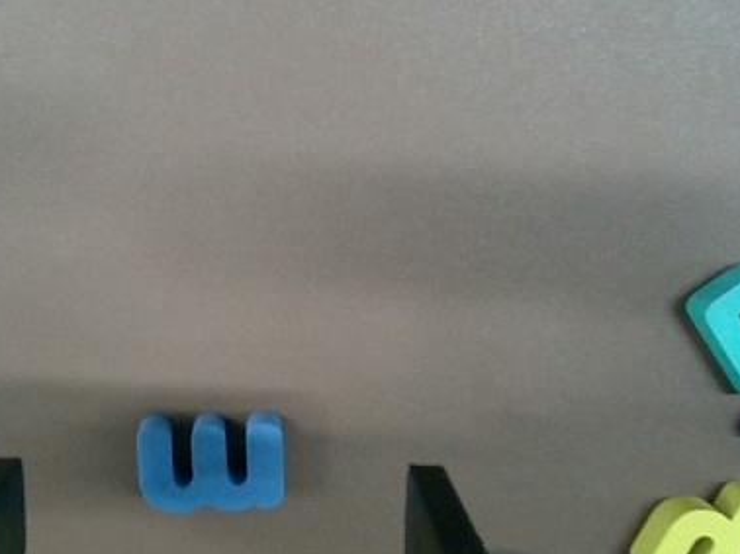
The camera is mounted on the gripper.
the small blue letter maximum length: 1.5 inches
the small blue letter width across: 1.0 inches
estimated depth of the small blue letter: 7.5 inches
